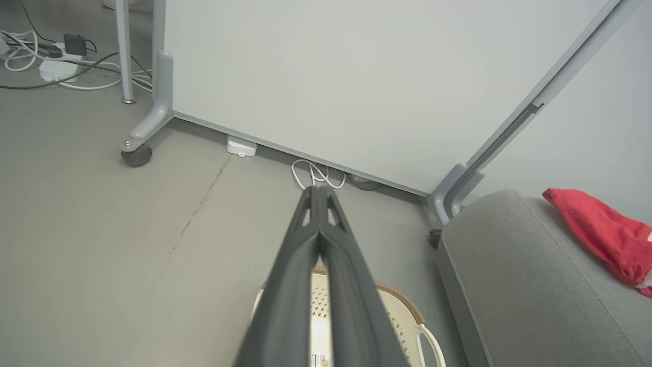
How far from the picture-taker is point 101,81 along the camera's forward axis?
815mm

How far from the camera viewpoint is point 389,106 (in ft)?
2.323

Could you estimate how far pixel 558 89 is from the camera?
66.4 centimetres

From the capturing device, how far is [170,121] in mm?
794

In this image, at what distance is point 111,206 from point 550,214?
92.9 cm

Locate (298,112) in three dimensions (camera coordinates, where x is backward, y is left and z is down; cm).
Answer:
(-72.1, 7.9, -18.4)

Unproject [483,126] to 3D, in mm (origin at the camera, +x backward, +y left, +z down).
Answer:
(-744, -476, -149)

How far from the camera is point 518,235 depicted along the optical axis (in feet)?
1.628

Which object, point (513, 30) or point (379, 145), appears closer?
point (513, 30)

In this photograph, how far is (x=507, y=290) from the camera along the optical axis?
467 millimetres

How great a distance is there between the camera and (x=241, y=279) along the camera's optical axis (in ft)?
1.696

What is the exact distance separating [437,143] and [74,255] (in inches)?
36.11

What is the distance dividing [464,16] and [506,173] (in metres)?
0.558

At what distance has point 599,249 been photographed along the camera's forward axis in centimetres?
40.3

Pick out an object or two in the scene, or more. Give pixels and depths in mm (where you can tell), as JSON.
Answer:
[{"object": "wheeled partition panel", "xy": [357, 76], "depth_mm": 655}, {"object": "white cable", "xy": [313, 175]}]

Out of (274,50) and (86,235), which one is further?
(274,50)

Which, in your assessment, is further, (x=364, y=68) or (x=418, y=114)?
(x=418, y=114)

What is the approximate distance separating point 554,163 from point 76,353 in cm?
127.9
